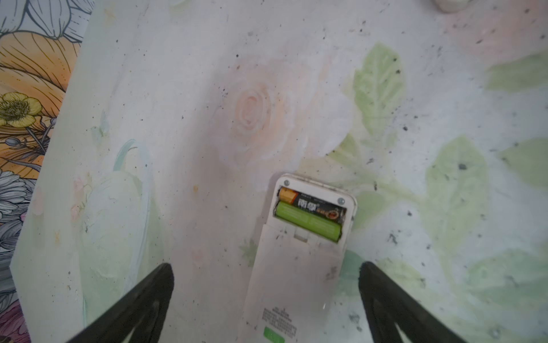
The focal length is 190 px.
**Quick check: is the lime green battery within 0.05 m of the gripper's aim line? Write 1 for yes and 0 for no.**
1

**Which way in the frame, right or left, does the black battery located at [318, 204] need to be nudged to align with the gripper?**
left

